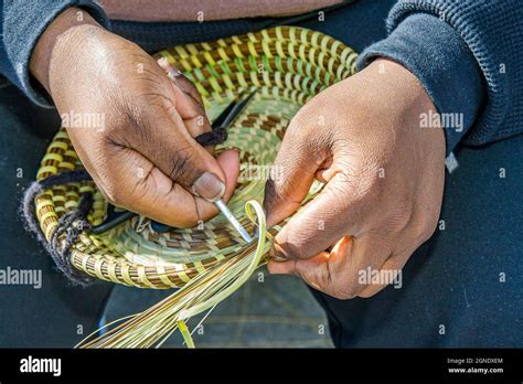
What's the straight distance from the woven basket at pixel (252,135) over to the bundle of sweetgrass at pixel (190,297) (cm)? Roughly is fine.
15
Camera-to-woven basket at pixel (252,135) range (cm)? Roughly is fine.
77
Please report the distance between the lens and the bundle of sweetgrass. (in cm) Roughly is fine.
67
